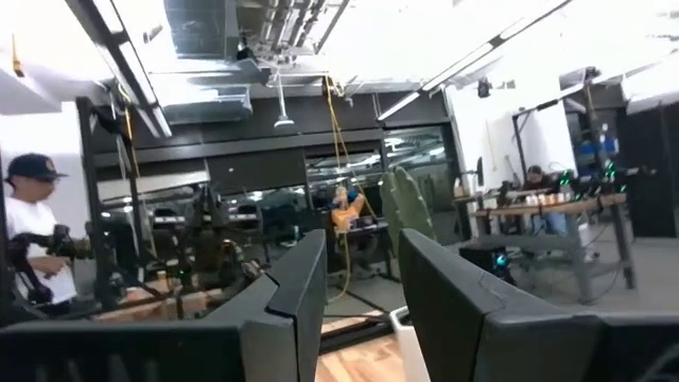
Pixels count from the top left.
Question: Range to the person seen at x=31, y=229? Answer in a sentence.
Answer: From the lens, the person seen at x=31, y=229 is about 179 centimetres away.

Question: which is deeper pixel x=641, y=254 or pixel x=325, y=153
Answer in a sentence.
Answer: In terms of distance to the camera, between pixel x=641, y=254 and pixel x=325, y=153 the larger belongs to pixel x=325, y=153.

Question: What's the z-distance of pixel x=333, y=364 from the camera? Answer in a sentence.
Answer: From where the picture was taken, pixel x=333, y=364 is about 69 centimetres away.

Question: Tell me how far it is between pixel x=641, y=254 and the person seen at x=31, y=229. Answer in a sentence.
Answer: The vector from pixel x=641, y=254 to the person seen at x=31, y=229 has a length of 520 centimetres.

